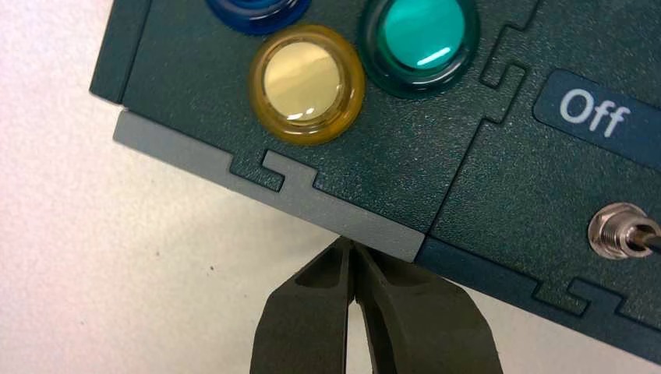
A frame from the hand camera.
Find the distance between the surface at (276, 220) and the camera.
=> Approx. 194 millimetres.
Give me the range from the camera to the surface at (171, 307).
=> Approx. 207 millimetres.
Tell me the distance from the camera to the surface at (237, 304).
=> Approx. 205 millimetres.
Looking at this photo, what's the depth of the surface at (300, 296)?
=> Approx. 84 millimetres.
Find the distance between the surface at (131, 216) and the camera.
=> Approx. 197 millimetres.
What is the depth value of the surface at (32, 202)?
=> Approx. 200 millimetres.
